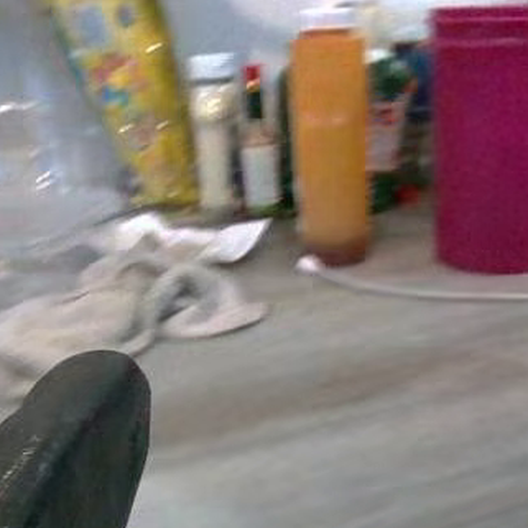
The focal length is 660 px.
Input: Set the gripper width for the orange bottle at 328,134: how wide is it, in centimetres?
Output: Around 5.1 centimetres
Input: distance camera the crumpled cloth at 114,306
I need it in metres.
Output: Around 0.363 metres
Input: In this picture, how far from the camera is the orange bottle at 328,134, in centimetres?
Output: Around 43.2 centimetres
